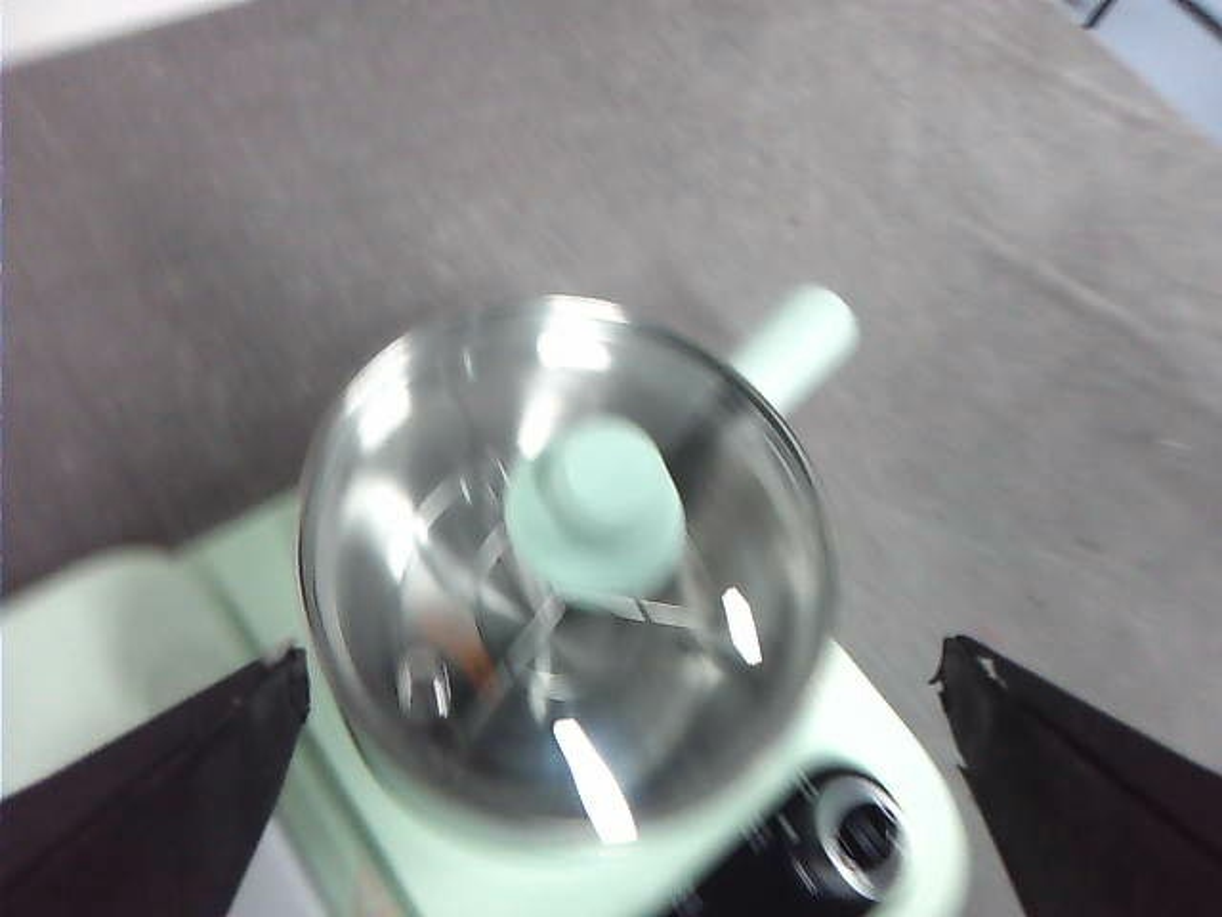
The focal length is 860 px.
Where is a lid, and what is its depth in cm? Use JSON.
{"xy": [566, 564], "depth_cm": 22.5}
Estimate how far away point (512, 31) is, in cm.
55.1
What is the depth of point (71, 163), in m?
0.439
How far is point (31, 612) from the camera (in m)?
0.265
